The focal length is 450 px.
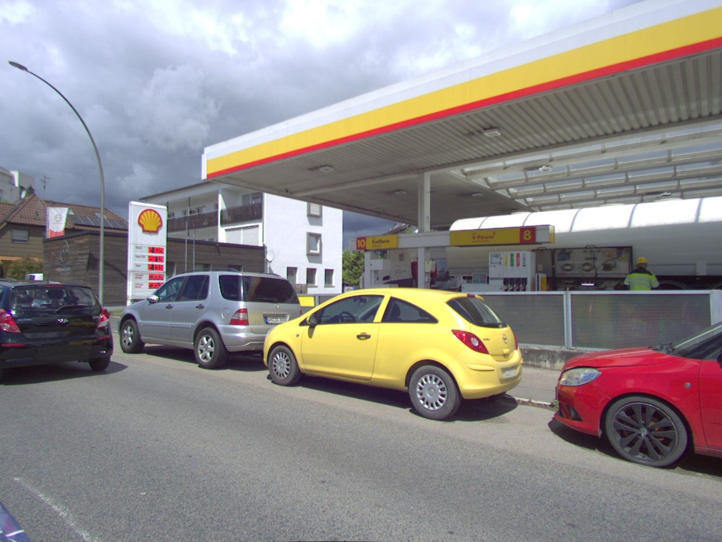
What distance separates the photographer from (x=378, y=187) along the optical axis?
56.2 ft

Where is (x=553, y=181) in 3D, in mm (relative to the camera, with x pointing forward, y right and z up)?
(16756, 6976, 3165)

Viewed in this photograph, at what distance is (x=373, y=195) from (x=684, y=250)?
1060 cm

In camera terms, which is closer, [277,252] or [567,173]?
[567,173]

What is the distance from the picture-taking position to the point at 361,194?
18462mm

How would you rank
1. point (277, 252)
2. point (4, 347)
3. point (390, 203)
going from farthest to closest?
1. point (277, 252)
2. point (390, 203)
3. point (4, 347)

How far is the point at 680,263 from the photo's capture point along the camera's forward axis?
11.9 m

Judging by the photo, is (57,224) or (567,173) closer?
(567,173)

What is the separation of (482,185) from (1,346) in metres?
15.5

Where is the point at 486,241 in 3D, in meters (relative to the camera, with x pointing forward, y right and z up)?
(13.13, 3.58, 0.83)

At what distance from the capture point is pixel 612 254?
12.6 metres

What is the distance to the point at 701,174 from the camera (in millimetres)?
16111

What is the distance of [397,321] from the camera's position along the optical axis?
18.6 feet

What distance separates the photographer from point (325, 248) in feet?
115

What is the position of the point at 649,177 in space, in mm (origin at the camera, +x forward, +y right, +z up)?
(17102, 10520, 3340)

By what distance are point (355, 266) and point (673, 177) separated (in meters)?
45.9

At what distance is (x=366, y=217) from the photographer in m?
22.8

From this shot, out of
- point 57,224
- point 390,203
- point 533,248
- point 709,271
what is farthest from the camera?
point 57,224

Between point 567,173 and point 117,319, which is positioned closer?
point 117,319

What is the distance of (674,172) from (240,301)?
1639 cm

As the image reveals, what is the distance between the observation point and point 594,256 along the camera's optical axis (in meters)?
12.9

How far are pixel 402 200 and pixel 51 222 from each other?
94.1 ft

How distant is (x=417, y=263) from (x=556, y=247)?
13.3 ft
